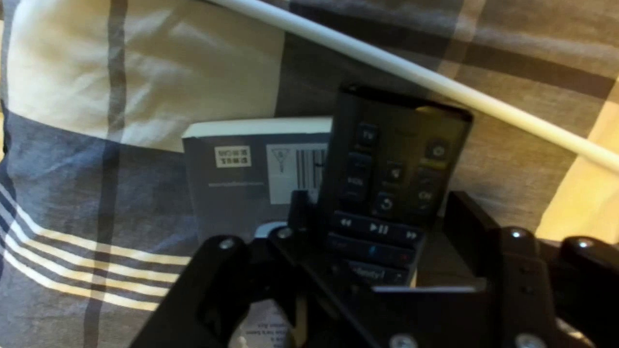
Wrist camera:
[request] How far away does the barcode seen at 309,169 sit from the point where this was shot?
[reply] 15.8 centimeters
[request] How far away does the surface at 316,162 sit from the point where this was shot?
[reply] 15.7 centimeters
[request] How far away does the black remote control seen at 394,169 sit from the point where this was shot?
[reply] 13.5 centimeters
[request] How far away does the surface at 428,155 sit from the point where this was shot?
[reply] 13.2 centimeters
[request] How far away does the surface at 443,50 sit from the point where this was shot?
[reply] 15.5 centimeters
